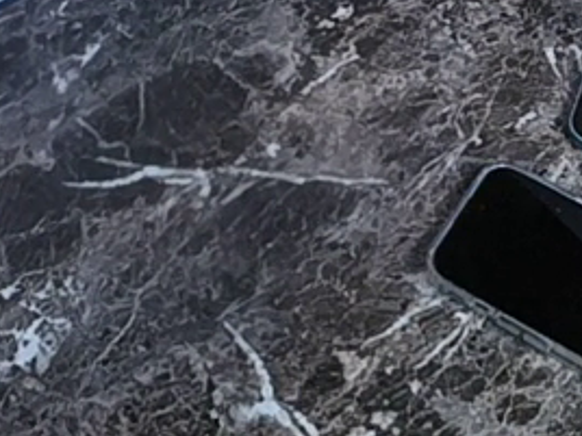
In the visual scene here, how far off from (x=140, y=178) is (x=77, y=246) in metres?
0.050

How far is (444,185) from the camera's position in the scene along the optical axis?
0.370m

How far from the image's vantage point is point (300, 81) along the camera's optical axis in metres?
0.415

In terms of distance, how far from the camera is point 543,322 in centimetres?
31.6

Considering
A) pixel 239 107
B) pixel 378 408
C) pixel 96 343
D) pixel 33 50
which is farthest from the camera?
pixel 33 50

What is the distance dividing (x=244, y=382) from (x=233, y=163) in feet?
0.394

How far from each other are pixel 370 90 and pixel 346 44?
0.038 metres

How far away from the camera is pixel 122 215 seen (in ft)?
1.243

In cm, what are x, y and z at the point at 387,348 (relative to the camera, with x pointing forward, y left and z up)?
(33.0, -4.3, -5.8)

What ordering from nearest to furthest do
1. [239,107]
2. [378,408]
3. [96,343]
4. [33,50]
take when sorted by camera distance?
[378,408]
[96,343]
[239,107]
[33,50]

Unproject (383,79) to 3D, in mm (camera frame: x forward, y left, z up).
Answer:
(411, -52, 77)

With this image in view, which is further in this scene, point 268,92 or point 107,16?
point 107,16

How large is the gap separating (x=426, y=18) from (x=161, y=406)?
0.269 m

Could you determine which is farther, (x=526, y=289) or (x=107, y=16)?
(x=107, y=16)

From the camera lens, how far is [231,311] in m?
0.346

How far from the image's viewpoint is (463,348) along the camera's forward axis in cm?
32.5

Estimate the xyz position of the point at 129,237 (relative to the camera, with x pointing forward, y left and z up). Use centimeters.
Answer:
(37.2, 8.2, -1.0)

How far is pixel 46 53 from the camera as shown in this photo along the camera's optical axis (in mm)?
448

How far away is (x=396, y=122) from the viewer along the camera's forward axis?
394mm

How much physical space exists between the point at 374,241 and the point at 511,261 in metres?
0.067

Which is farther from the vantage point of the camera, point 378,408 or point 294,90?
point 294,90

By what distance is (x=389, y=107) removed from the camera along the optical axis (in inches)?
15.74

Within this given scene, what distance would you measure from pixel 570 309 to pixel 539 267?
2.4cm
